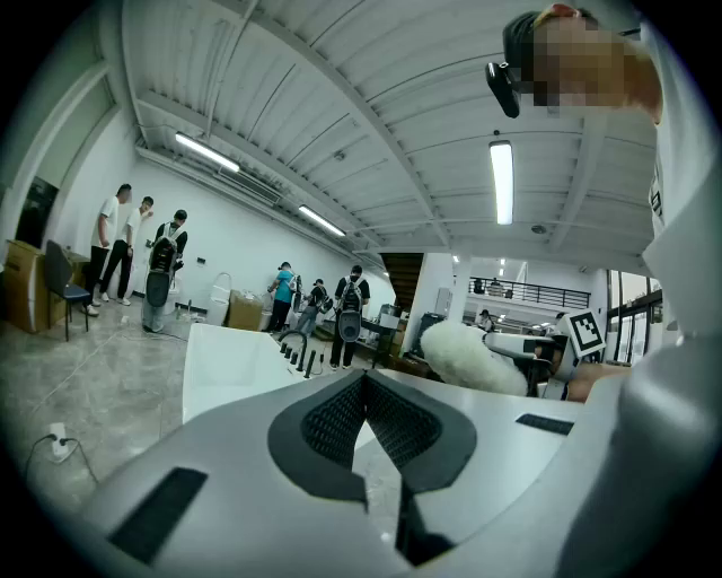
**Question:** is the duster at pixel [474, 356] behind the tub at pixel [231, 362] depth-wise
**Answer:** No.

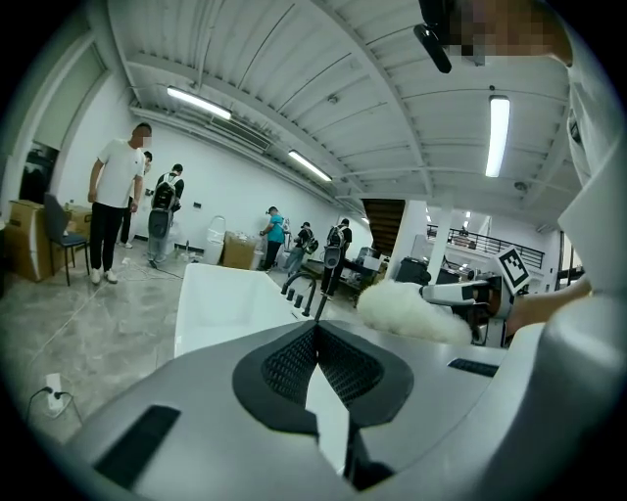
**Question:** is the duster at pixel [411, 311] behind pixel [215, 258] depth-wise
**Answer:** No.

